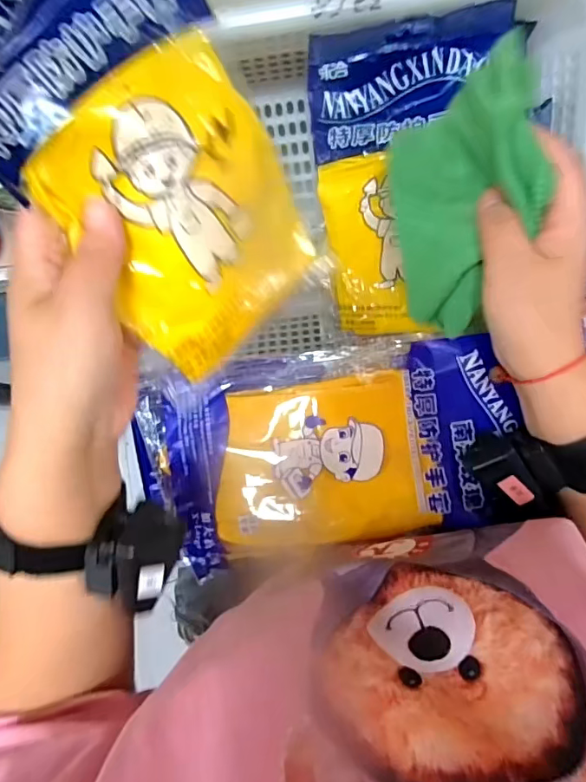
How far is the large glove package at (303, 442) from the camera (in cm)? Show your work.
Opposite edges: (142, 482), (523, 418)
Physical size ~ 28.8 cm
Size in the image = sqrt((523 - 142)**2 + (482 - 418)**2) = 386 px
Focal length ~ 510 px
Distance = focal length * physical size / size in the image = 510 * 28.8 / 386 = 38.1 cm
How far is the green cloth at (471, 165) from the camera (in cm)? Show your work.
Opposite edges: (518, 30), (445, 335)
Physical size ~ 18.7 cm
Size in the image = sqrt((518 - 445)**2 + (335 - 30)**2) = 314 px
Distance = focal length * physical size / size in the image = 510 * 18.7 / 314 = 30.4 cm
